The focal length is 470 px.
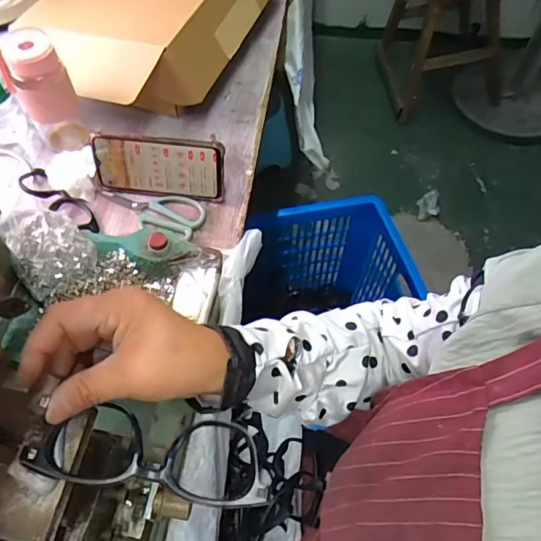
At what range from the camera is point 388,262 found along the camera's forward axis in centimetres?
108.4

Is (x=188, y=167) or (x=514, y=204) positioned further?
(x=514, y=204)

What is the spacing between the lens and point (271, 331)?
0.329m

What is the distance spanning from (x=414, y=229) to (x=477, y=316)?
51.77 inches

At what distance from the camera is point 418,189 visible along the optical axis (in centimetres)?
165.5

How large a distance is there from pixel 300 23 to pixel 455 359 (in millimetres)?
859

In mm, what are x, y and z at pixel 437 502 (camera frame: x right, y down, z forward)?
(92, 127, 258)

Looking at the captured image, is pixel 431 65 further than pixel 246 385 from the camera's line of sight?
Yes

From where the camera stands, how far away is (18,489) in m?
0.264

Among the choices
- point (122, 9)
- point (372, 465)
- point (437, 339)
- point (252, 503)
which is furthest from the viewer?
point (122, 9)

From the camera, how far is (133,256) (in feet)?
1.608

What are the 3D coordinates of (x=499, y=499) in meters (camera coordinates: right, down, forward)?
(0.115, 0.115, 0.237)

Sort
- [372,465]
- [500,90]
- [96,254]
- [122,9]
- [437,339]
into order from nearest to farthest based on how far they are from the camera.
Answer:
[372,465] → [437,339] → [96,254] → [122,9] → [500,90]

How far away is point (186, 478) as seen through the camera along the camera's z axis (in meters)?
0.437

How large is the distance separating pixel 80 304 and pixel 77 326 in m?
0.012

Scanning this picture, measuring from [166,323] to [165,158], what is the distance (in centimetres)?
36.9

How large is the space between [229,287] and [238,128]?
281mm

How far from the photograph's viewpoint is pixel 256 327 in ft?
1.080

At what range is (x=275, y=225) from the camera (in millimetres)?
1079

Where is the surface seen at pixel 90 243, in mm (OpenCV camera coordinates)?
(-185, -28, 482)

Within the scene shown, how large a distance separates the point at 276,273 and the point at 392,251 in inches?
13.94

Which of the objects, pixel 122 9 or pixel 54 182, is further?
pixel 122 9

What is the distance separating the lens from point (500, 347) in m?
0.279
